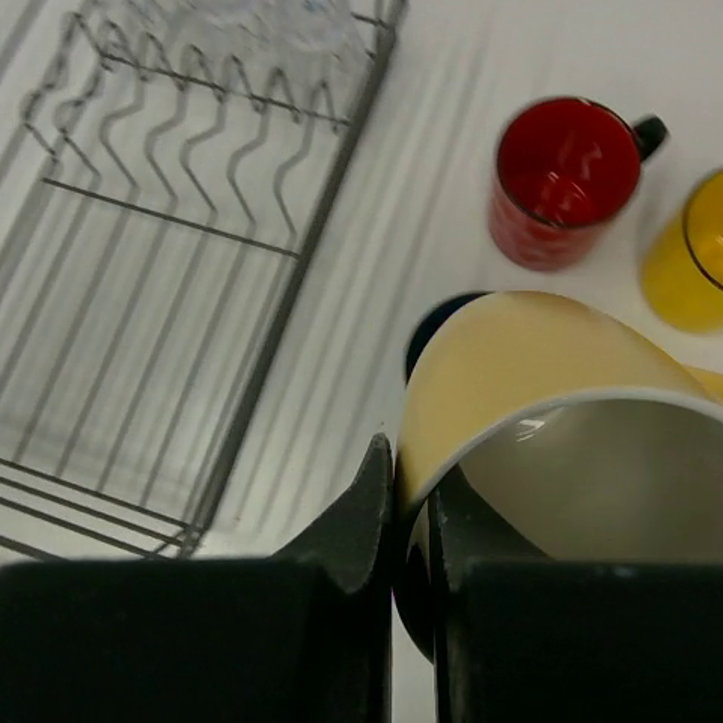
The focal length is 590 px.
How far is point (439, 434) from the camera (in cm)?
11.3
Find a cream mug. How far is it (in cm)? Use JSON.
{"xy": [619, 452], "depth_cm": 16.5}
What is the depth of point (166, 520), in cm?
38.9
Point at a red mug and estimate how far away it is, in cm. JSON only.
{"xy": [568, 154], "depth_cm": 39.4}
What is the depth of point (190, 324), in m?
0.417
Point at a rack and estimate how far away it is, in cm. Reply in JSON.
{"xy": [107, 360], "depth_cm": 41.1}
